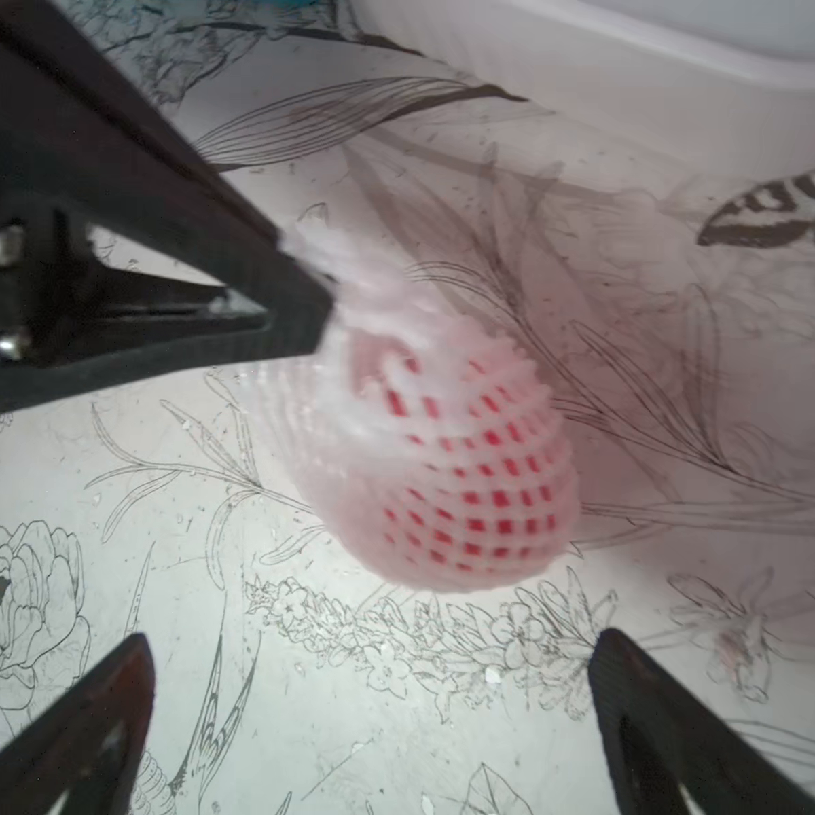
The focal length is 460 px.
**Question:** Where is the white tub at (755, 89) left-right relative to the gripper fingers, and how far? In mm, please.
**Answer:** 96 millimetres right

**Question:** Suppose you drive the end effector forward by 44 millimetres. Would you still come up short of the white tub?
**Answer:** yes

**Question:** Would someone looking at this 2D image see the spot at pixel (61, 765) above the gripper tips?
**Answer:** no

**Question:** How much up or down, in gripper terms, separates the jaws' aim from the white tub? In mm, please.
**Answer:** 102 millimetres up

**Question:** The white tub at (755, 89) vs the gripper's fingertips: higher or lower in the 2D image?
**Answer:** higher

